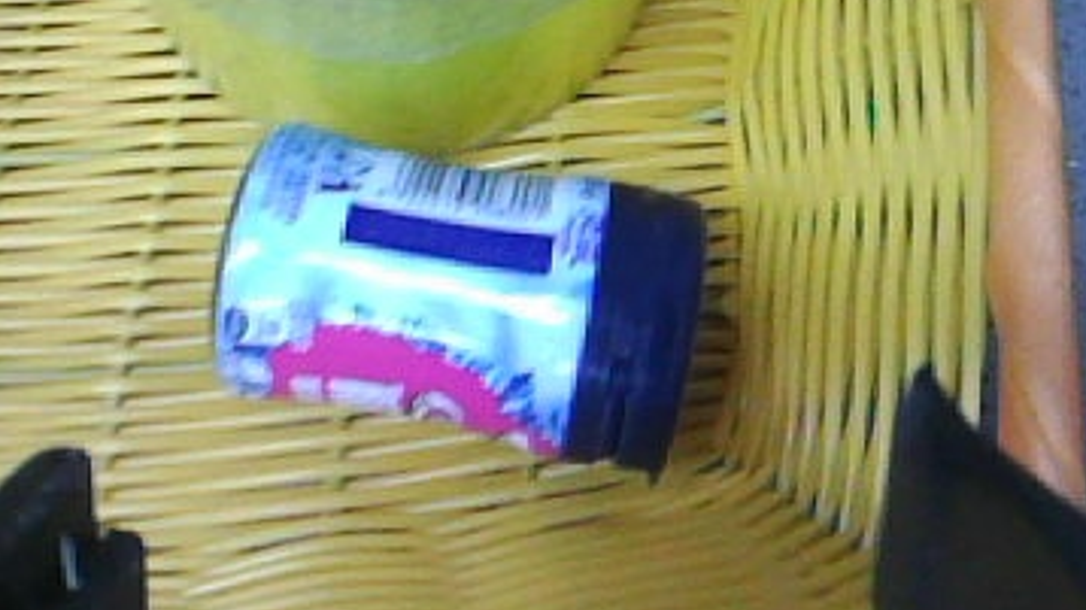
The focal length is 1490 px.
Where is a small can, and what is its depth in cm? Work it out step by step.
Location: (523, 308)
Edge pixels: (227, 248), (694, 341)
Apparent size = √((694 - 227)² + (341 - 248)²) = 476 px
Real size ≈ 7.7 cm
Depth = focal length × real size / apparent size = 1490 × 7.7 / 476 = 24.1 cm
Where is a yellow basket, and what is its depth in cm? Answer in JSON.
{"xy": [380, 590], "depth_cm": 24.1}
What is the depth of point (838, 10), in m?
0.280
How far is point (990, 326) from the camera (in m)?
0.234
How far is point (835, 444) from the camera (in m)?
0.251
